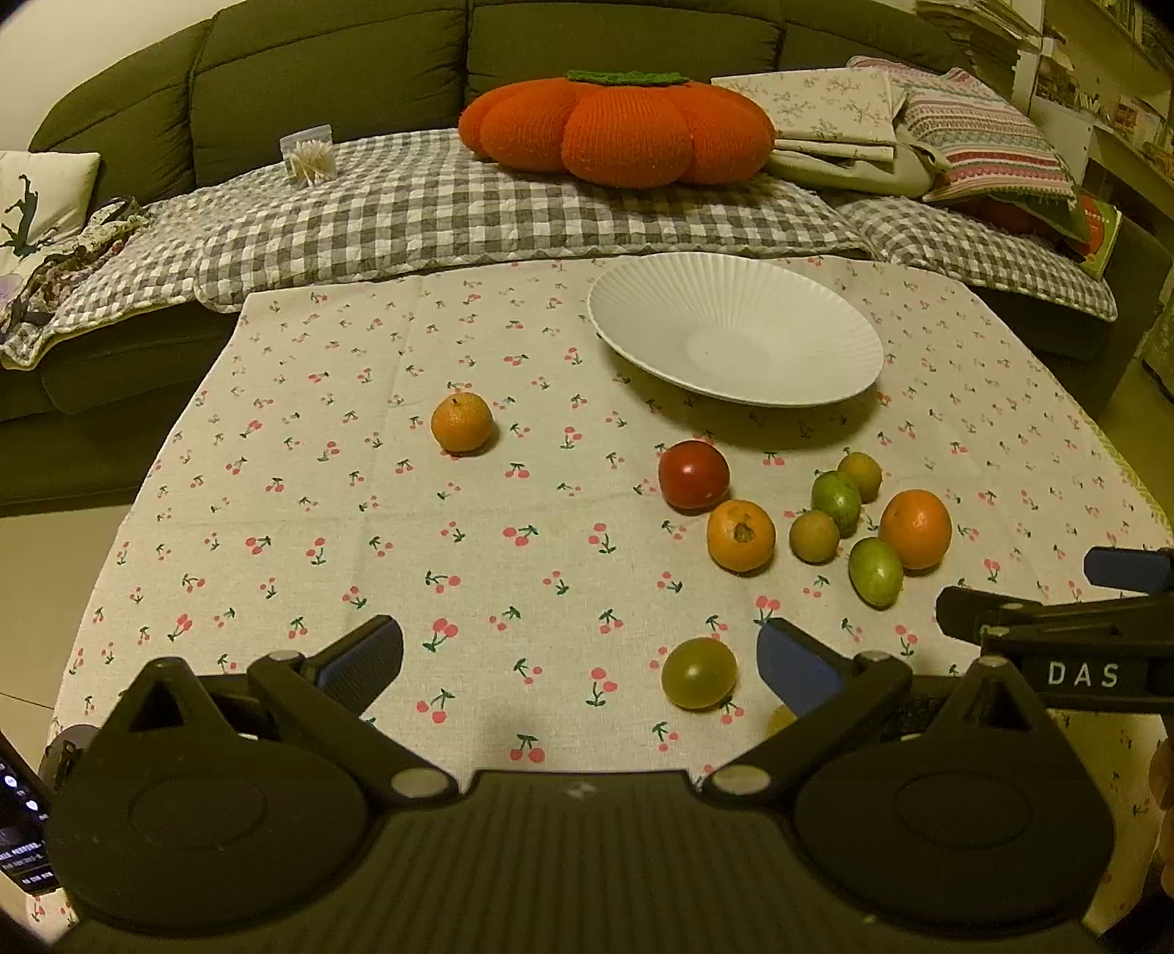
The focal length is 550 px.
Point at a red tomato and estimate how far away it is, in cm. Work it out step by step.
Position in the image: (695, 472)
Endpoints: (658, 475), (729, 475)
Span in the image = 729 - 658 = 71 px
Actual span: about 3.7 cm
Distance from the camera = focal length * actual span / span in the image = 550 * 3.7 / 71 = 28.7 cm
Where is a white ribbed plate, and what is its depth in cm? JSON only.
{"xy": [719, 326], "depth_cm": 40.3}
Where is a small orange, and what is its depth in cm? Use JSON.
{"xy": [915, 521], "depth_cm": 24.1}
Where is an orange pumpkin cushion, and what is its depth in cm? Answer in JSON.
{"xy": [625, 130], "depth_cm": 43.2}
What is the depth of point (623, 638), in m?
0.236
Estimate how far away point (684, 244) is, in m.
0.486
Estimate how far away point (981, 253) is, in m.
0.530
